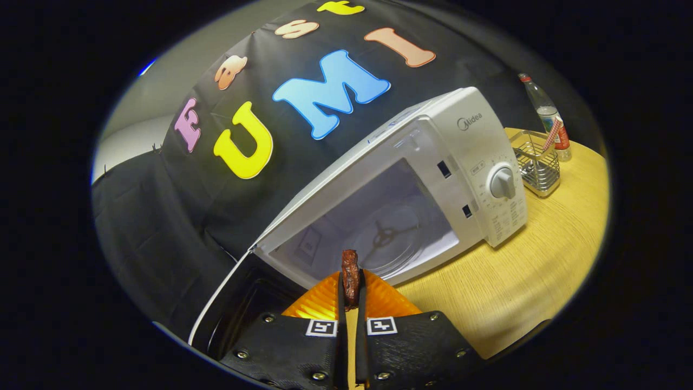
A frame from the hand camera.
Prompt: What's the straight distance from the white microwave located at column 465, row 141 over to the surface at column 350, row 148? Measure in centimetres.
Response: 49.9

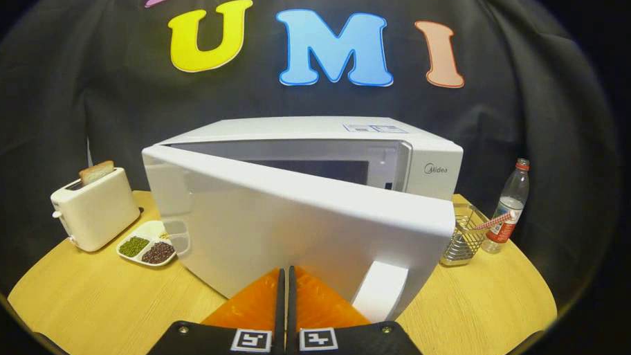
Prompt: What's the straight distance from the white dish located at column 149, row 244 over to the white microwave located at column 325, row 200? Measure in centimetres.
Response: 44.3

